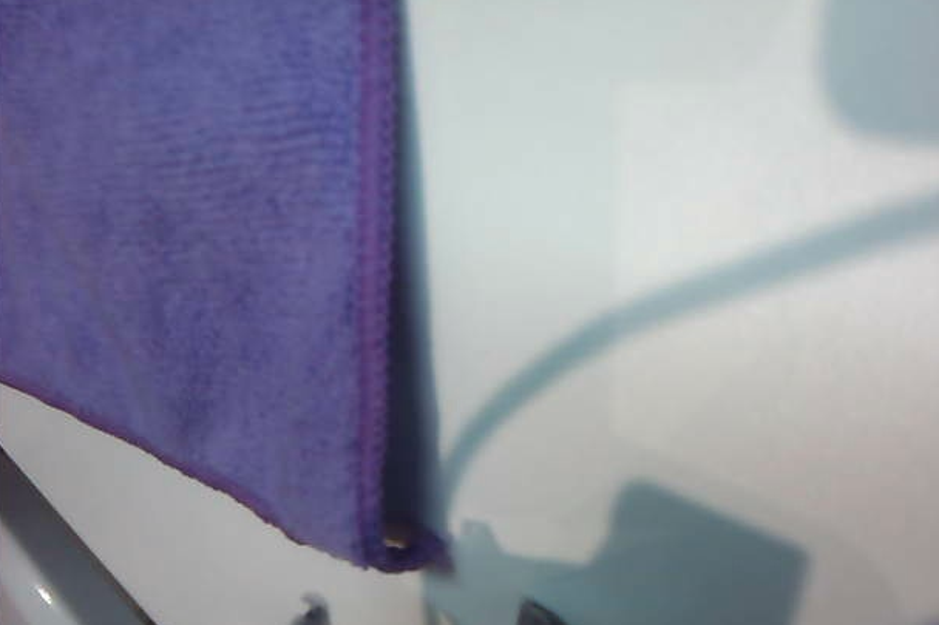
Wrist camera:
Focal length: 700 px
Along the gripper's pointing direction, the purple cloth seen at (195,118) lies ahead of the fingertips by 2.5 inches.
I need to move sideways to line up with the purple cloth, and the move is 1.8 inches left.
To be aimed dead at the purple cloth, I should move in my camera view up.
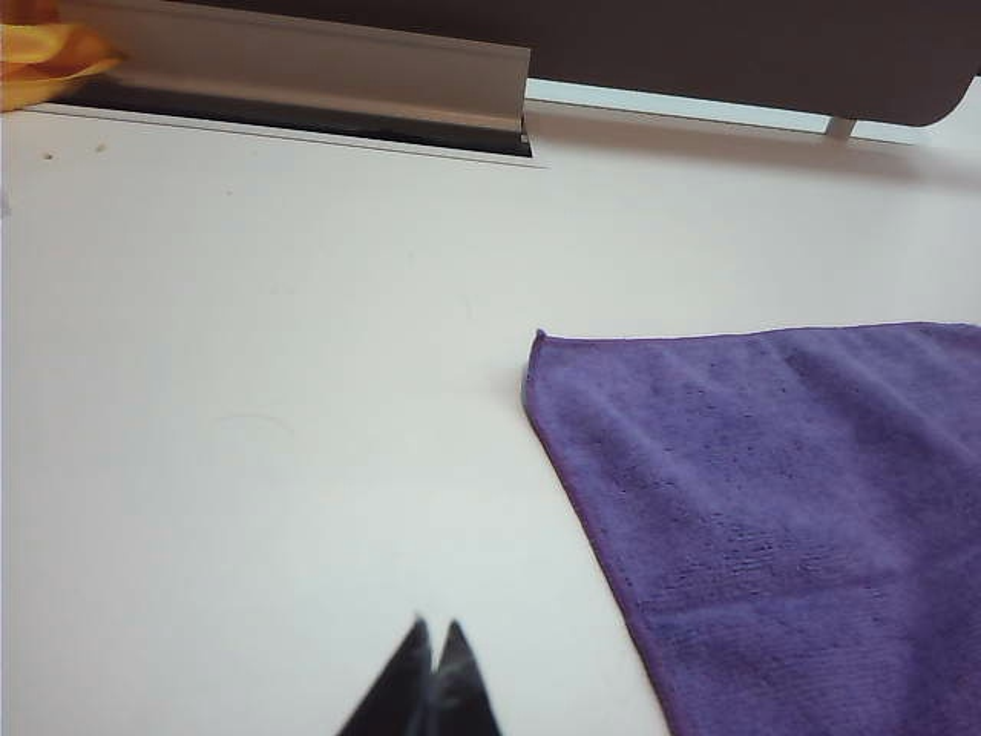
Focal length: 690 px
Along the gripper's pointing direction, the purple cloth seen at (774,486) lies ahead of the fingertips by 5.9 inches.
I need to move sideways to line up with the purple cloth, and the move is 4.4 inches right.
